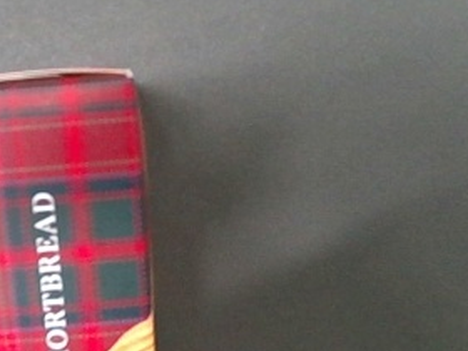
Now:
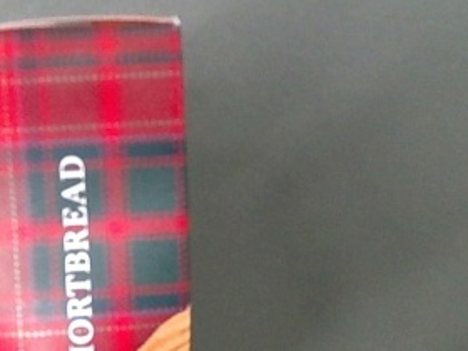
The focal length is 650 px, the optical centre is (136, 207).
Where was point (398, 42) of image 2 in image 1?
out of view
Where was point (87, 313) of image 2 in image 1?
moved
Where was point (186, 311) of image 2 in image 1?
moved
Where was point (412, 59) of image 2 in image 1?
out of view
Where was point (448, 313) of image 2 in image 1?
out of view
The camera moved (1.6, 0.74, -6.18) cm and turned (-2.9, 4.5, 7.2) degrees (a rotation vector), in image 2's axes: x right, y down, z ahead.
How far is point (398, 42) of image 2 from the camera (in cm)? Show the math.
Match in image 1: out of view, so can't triangulate
Depth by eye ≈ 29.1 cm
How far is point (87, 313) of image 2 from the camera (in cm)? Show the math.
Match in image 1: it moved, so can't triangulate
Depth by eye ≈ 11.0 cm
